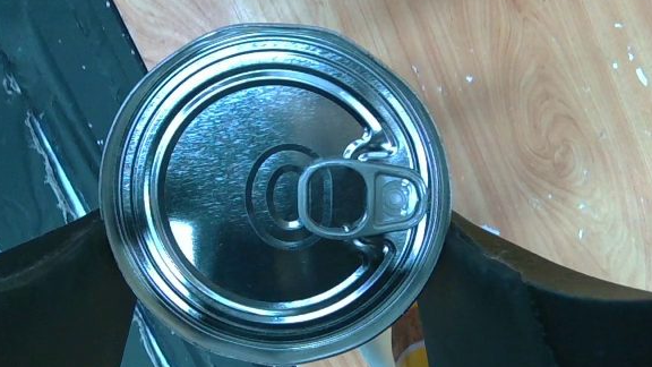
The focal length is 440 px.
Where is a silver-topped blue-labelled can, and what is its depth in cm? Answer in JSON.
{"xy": [274, 178], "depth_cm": 10.9}
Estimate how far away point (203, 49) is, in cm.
10.5
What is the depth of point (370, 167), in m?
0.10
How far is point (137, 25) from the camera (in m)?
0.21
